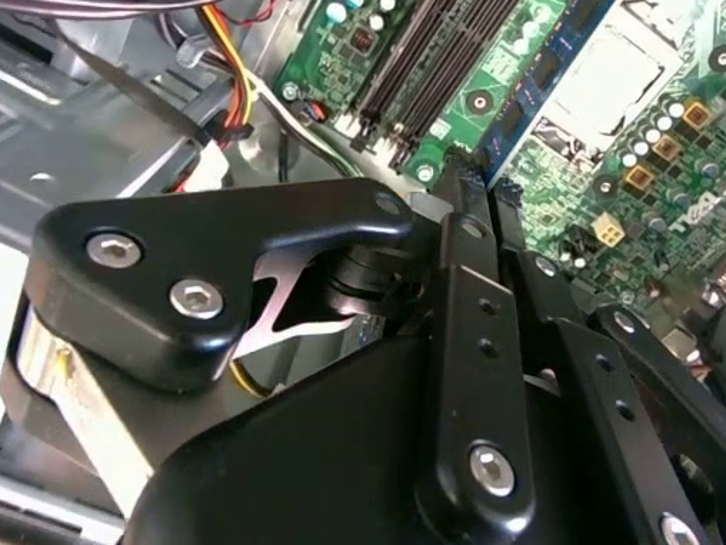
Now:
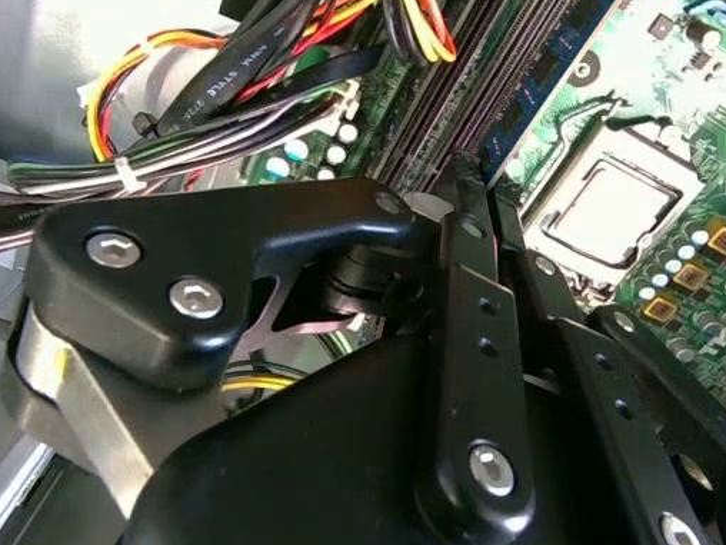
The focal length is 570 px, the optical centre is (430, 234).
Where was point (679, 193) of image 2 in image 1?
[662, 69]
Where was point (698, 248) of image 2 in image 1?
[674, 122]
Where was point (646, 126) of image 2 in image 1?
[640, 6]
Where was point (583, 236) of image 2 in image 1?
[581, 104]
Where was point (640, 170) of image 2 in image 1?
[633, 44]
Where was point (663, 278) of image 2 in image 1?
[644, 146]
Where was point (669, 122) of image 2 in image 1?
[659, 5]
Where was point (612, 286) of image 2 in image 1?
[601, 153]
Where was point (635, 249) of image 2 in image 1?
[622, 118]
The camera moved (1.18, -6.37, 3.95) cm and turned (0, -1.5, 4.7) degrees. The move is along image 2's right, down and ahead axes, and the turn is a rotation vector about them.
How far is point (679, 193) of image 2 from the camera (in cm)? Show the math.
In image 1: (662, 69)
Lens distortion: small
With the camera's turn undone = (662, 69) rotated by (0, 1.5, -4.7) degrees = (665, 48)
Disparity in y = 48 - 193 = -145 px
Pixels from centre = 48 - 234 = -186 px
Depth = (focal length · move down - pixels from centre · move ahead) / disparity = (570 · (-6.37) - (-186) · 3.95) / (-145) = (-3630.9 - (-734.7)) / (-145) = -2896.2 / (-145) = 20.0 cm
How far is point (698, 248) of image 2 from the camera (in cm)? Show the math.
In image 1: (674, 122)
Lens distortion: small
With the camera's turn undone = (674, 122) rotated by (0, 1.5, -4.7) degrees = (682, 100)
Disparity in y = 100 - 248 = -148 px
Pixels from centre = 100 - 234 = -134 px
Depth = (focal length · move down - pixels from centre · move ahead) / disparity = (570 · (-6.37) - (-134) · 3.95) / (-148) = (-3630.9 - (-529.3)) / (-148) = -3101.6 / (-148) = 21.0 cm
